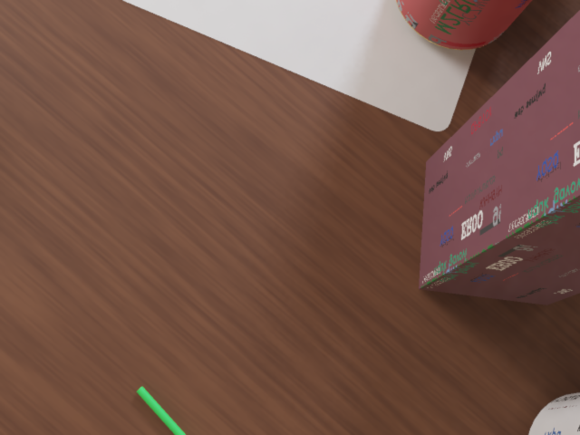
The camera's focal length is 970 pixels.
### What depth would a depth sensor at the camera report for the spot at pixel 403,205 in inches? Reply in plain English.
It's 20.9 inches away.

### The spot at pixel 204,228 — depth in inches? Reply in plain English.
20.0 inches.

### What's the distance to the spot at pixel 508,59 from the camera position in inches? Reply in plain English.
The spot at pixel 508,59 sits about 22.1 inches away.

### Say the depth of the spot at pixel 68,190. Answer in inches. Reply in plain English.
Approximately 19.7 inches.

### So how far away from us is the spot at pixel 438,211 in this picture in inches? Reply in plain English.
Looks like 19.8 inches.

